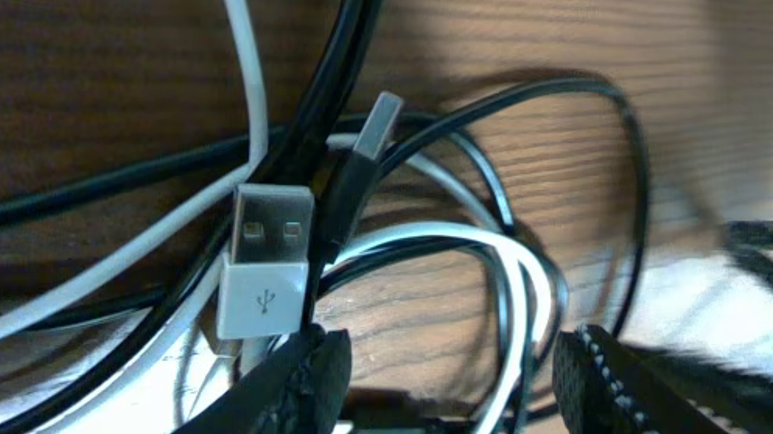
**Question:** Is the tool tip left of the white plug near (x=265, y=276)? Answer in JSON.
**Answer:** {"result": false}

